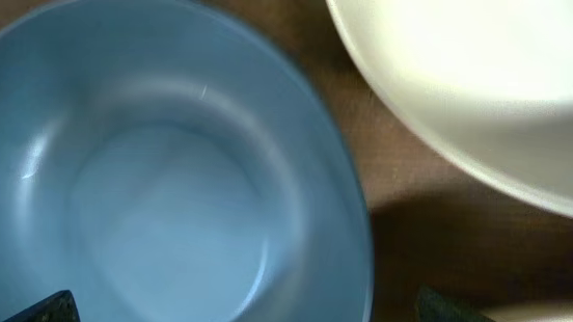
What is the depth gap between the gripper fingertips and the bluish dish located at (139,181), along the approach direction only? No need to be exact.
Roughly 9 centimeters ahead of the tips.
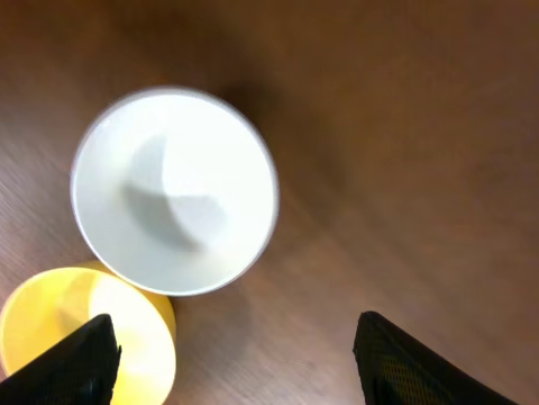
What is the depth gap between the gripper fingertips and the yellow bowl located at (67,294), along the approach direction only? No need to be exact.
Roughly 15 centimeters ahead of the tips.
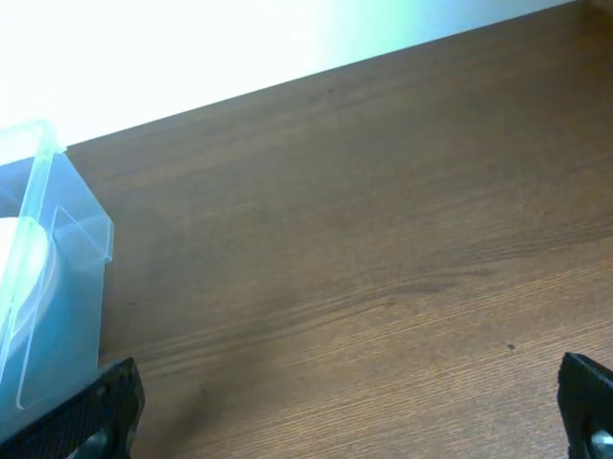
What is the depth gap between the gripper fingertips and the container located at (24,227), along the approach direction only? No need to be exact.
Roughly 22 centimeters ahead of the tips.
